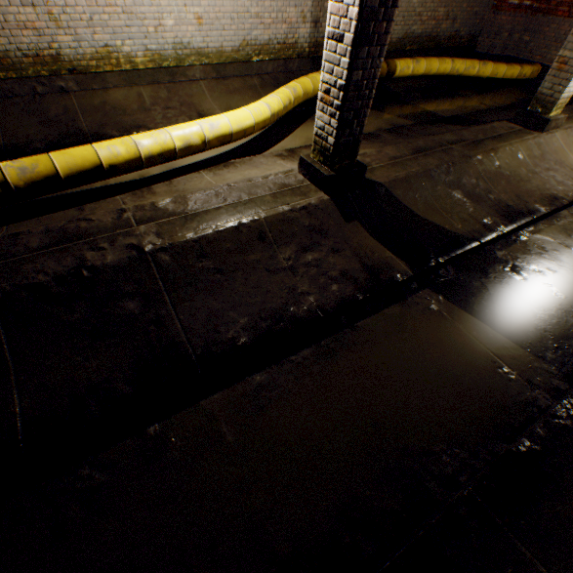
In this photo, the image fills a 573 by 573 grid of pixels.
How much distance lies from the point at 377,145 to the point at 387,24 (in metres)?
2.85

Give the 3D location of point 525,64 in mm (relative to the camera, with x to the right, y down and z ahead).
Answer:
(7115, -6594, 9730)

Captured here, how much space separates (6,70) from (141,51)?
2286 millimetres

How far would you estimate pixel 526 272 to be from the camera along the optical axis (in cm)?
395

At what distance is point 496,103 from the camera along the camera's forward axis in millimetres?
8806

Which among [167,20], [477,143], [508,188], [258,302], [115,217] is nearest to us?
[258,302]

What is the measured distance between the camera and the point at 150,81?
6.37 m

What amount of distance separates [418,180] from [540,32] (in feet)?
32.4

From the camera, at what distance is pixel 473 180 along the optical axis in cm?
490

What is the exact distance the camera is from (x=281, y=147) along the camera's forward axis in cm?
590

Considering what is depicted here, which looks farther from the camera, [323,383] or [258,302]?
[258,302]

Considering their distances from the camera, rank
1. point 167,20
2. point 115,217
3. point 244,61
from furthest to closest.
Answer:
point 244,61 > point 167,20 > point 115,217

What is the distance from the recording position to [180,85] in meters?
6.57

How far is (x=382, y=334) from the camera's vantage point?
3.11m

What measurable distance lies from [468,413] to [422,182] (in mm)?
3177

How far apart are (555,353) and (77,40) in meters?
8.39

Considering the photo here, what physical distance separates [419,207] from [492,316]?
172cm

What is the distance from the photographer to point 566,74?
18.2 ft

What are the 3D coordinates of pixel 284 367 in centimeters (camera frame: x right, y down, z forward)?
(-2, 73, 277)

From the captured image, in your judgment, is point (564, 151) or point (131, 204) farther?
point (564, 151)

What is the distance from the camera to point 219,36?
6619mm

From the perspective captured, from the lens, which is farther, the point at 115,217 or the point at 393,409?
the point at 115,217

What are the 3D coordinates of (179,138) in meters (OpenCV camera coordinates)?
(-1.49, -2.04, 4.33)
